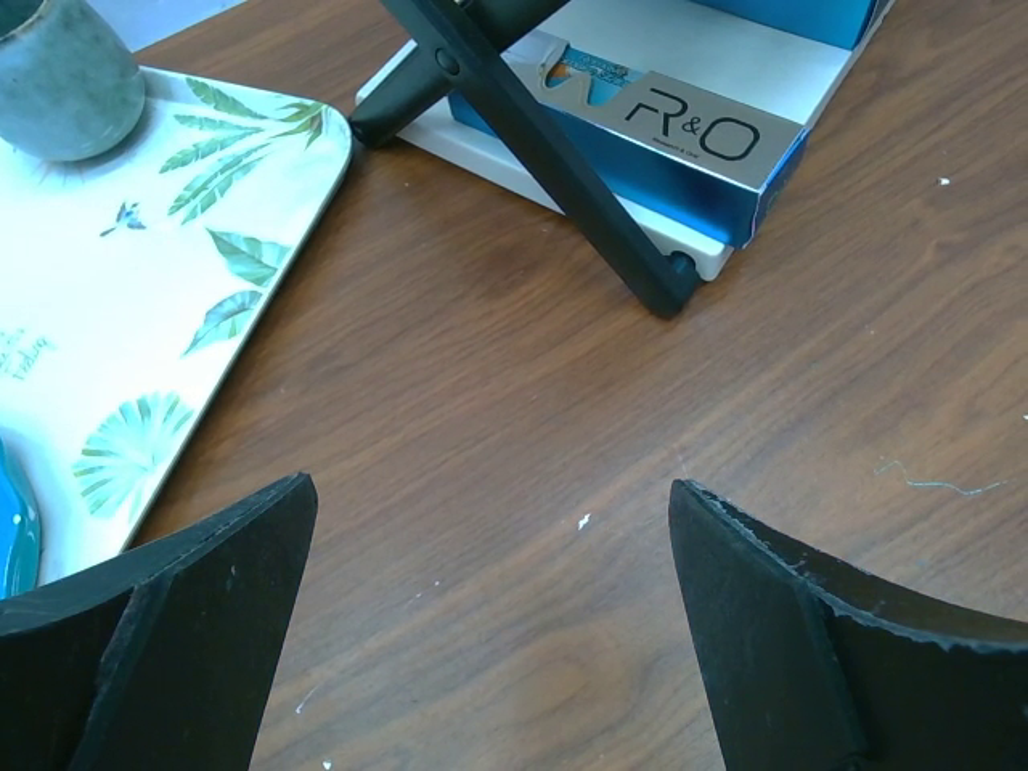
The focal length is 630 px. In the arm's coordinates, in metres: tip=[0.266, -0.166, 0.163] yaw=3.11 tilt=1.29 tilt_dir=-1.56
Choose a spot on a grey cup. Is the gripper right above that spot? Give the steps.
Grey cup: pixel (73, 89)
Where the gripper would land: (546, 586)
Offset right in the image ~ -0.269 m
Offset up in the image ~ 0.279 m
Image right, in the arm's axes = (cos(yaw), sin(yaw)) = (cos(3.11), sin(3.11)) = (-1.000, 0.032)
Image up, in the arm's axes = (-sin(yaw), cos(yaw)) = (-0.032, -1.000)
Move = offset right * image right + offset up * image up = -0.269 * (-1.000, 0.032) + 0.279 * (-0.032, -1.000) = (0.260, -0.288) m
New position = tip + move = (0.266, -0.166) + (0.260, -0.288) = (0.526, -0.454) m
Length of the move = sqrt(0.260**2 + (-0.288)**2) = 0.388 m
Lined up (within 0.02 m)? 0.388 >= 0.02, so no
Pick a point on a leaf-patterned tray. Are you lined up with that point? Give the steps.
Leaf-patterned tray: pixel (148, 252)
Where the gripper would land: (546, 586)
Offset right in the image ~ -0.237 m
Offset up in the image ~ 0.199 m
Image right, in the arm's axes = (cos(yaw), sin(yaw)) = (cos(3.11), sin(3.11)) = (-1.000, 0.032)
Image up, in the arm's axes = (-sin(yaw), cos(yaw)) = (-0.032, -1.000)
Move = offset right * image right + offset up * image up = -0.237 * (-1.000, 0.032) + 0.199 * (-0.032, -1.000) = (0.231, -0.207) m
New position = tip + move = (0.266, -0.166) + (0.231, -0.207) = (0.497, -0.373) m
Length of the move = sqrt(0.231**2 + (-0.207)**2) = 0.310 m
Lined up (within 0.02 m)? 0.310 >= 0.02, so no
